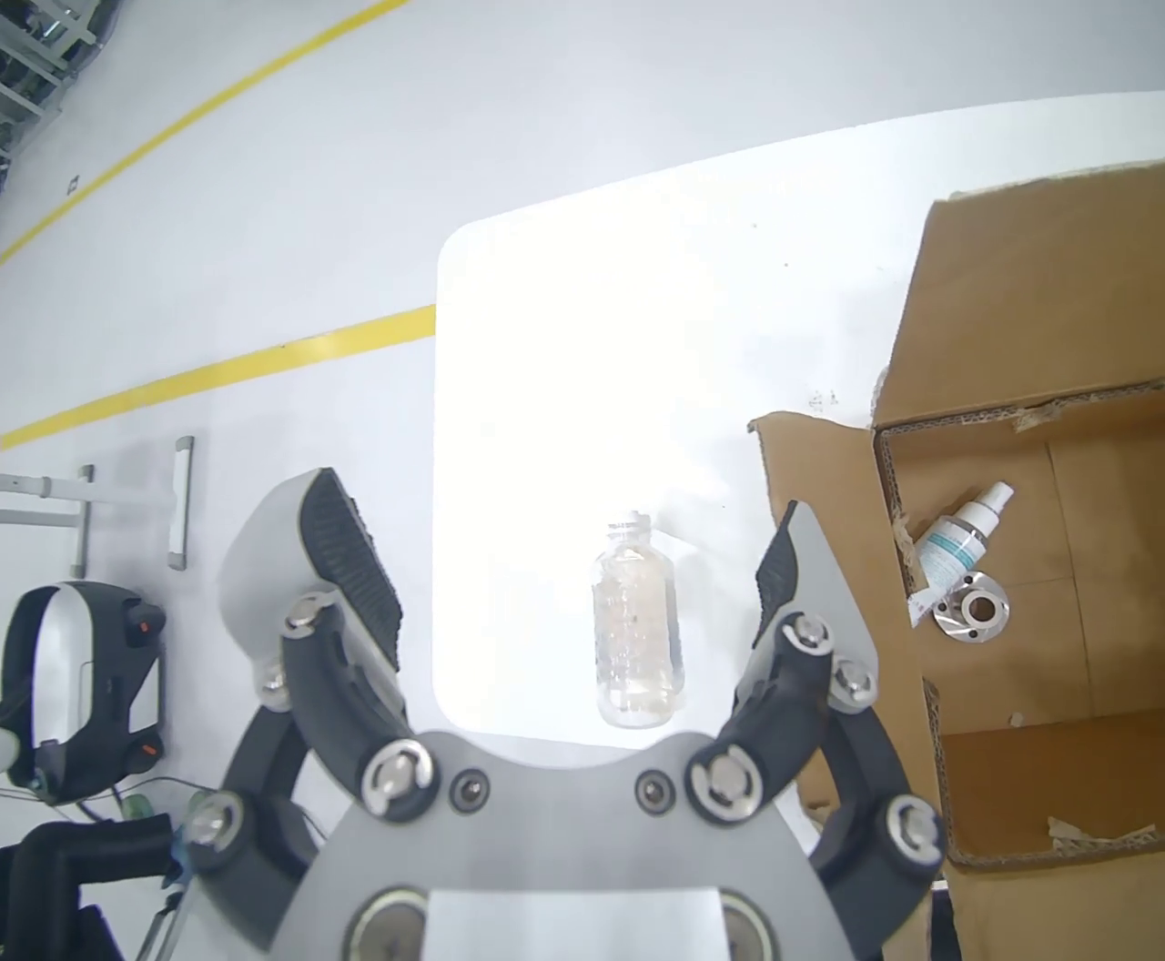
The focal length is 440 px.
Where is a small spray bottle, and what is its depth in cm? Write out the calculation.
Position in the image: (952, 545)
Edge pixels: (931, 526), (973, 568)
Size in pixels = √((973 − 931)² + (568 − 526)²) = 59 px
True size ≈ 4.2 cm
Depth = focal length × true size ÷ size in pixels = 440 × 4.2 ÷ 59 = 31.3 cm
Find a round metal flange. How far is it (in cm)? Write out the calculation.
Position in the image: (972, 615)
Edge pixels: (951, 636), (1000, 586)
Size in pixels = √((1000 − 951)² + (636 − 586)²) = 70 px
True size ≈ 5.3 cm
Depth = focal length × true size ÷ size in pixels = 440 × 5.3 ÷ 70 = 33.3 cm
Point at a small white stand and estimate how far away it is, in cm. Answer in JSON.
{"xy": [115, 495], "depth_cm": 130.5}
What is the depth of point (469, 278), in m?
0.49
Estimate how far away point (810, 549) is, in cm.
10.3
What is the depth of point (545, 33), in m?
1.30
